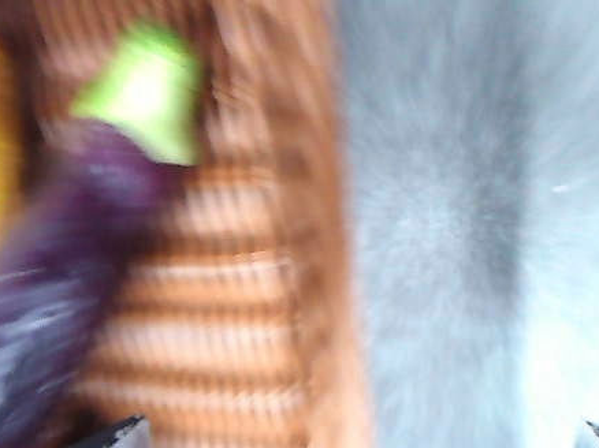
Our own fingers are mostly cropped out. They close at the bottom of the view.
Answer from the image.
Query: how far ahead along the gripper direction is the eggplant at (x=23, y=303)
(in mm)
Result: Roughly 25 millimeters ahead of the tips.
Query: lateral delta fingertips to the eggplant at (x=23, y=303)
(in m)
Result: Something like 0.084 meters to the left.
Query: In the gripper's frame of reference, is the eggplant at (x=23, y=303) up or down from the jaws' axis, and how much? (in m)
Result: Go 0.021 meters up.
